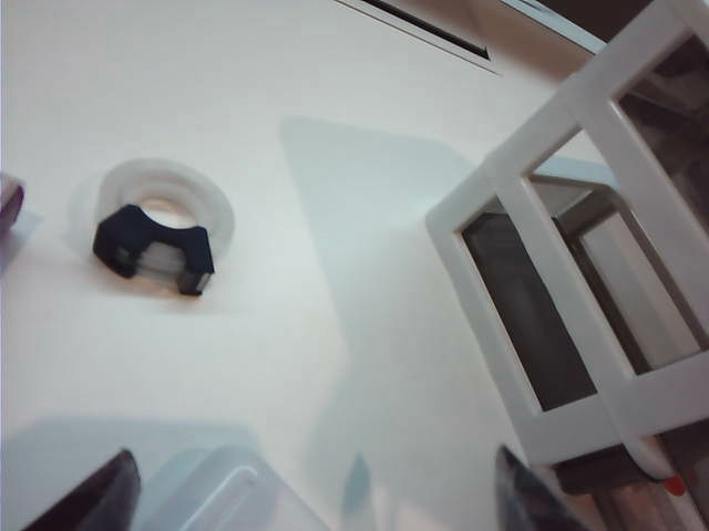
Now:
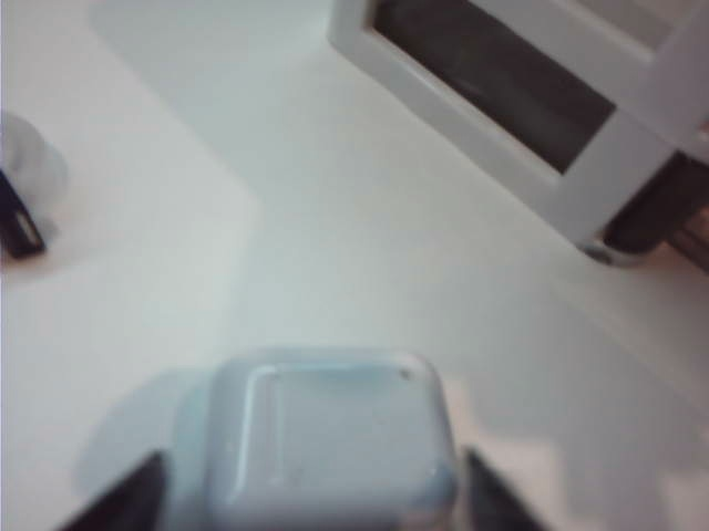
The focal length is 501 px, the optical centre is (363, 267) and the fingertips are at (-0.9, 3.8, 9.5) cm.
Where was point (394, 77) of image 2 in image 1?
[460, 276]
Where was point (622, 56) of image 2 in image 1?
[613, 366]
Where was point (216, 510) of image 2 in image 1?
out of view
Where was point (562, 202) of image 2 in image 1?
[534, 430]
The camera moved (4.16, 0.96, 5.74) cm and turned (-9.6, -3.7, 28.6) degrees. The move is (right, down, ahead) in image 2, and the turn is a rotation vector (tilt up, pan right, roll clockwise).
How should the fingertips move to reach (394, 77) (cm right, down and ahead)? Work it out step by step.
In image 1: (460, 276)
Lens distortion: small
With the camera's turn undone = (460, 276) rotated by (9.6, 3.7, -28.6) degrees = (466, 137)
Parallax in x = 466 − 394 = 72 px
Pixels from centre = 466 − 363 = 103 px
Depth = (focal length × move right − pixels from centre × move ahead) / parallax = (501 × 4.16 − 103 × 5.74) / 72 = (2084.16 − 591.22) / 72 = 1492.94 / 72 = 20.7 cm
Right of the camera = (x − centre x) × depth / focal length = (394 − 363) × 20.7 / 501 = 1.3 cm
Down from the camera = (y − centre y) × depth / focal length = (77 − 267) × 20.7 / 501 = -7.9 cm
Offset = (right, down, depth) − fingertips = (1.3, -7.9, 20.7) − (-0.9, 3.8, 9.5) = (2.2, -11.7, 11.2) cm
Between the fingers? no
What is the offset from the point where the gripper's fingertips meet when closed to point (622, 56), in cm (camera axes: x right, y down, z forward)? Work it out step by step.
In image 1: (613, 366)
Lens distortion: small
With the camera's turn undone = (613, 366) rotated by (9.6, 3.7, -28.6) degrees = (651, 142)
Parallax in y = 142 − 56 = 86 px
Pixels from centre = 142 − 267 = -125 px
Depth = (focal length × move down − pixels from centre × move ahead) / parallax = (501 × 0.96 − (-125) × 5.74) / 86 = (480.96 − (-717.5)) / 86 = 1198.46 / 86 = 13.9 cm
Right of the camera ≈ 7.0 cm
Down from the camera ≈ -5.8 cm
Offset = (right, down, depth) − fingertips = (7.0, -5.8, 13.9) − (-0.9, 3.8, 9.5) = (7.9, -9.6, 4.4) cm
Between the fingers? no
